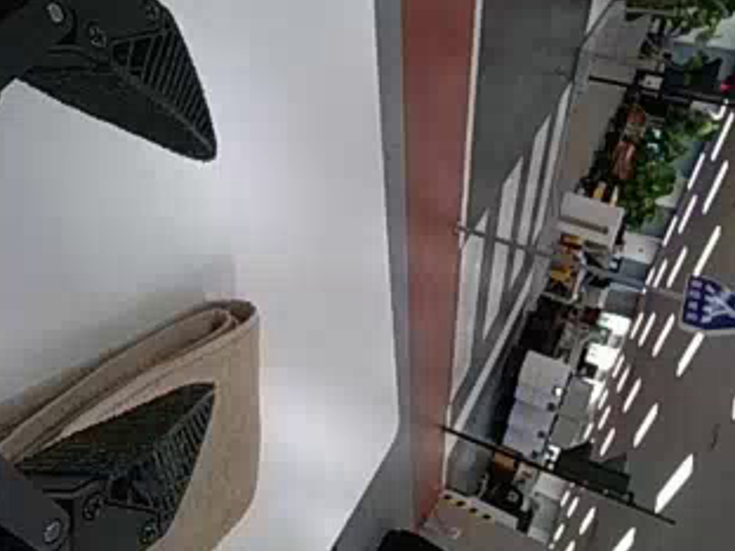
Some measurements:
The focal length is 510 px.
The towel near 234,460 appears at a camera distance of 40.1 centimeters.
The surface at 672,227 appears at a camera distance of 963.9 centimeters.
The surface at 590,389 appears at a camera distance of 895.4 centimeters.
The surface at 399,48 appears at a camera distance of 213.7 centimeters.
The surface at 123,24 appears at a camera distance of 12.7 centimeters.
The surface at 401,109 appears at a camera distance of 233.5 centimeters.
